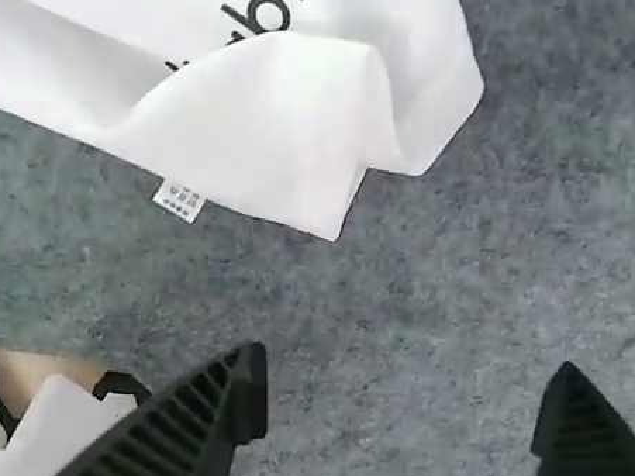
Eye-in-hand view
What's the distance from my viewpoint to the spot at (541,196) (centimeters)? Digits only.
22.5
What's the distance from my viewpoint to the spot at (62,144) (centimeters)? Digits only.
20.4
What's the distance from my viewpoint to the spot at (324,241) (centimeters)? Digits only.
22.2
What's the distance from my viewpoint to the spot at (352,423) (centimeters)? Digits only.
24.6
What's the distance from my viewpoint to the spot at (527,78) (centimeters)? Digits only.
21.1
What's the distance from my viewpoint to the spot at (580,226) (centimeters)? Digits only.
23.0
Under 30 cm from the camera, the spot at (501,49)? Write 1 for yes and 0 for no.
1
Can you measure the spot at (62,144) to the spot at (541,196) (centimeters)? Digits only.
16.2
